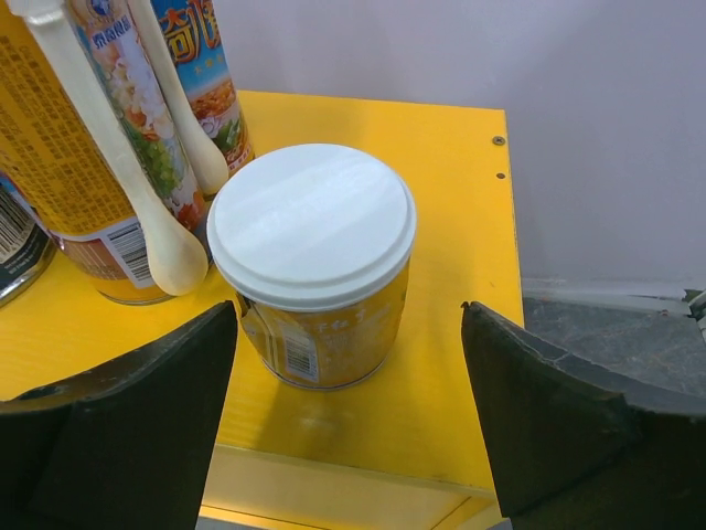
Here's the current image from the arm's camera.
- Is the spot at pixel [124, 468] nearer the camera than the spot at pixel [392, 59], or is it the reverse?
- the spot at pixel [124, 468]
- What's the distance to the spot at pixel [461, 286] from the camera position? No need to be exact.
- 204 mm
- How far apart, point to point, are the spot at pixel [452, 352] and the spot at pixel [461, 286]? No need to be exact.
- 35 mm
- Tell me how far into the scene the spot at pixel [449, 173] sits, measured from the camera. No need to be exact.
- 252 mm
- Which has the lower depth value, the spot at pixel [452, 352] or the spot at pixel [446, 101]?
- the spot at pixel [452, 352]
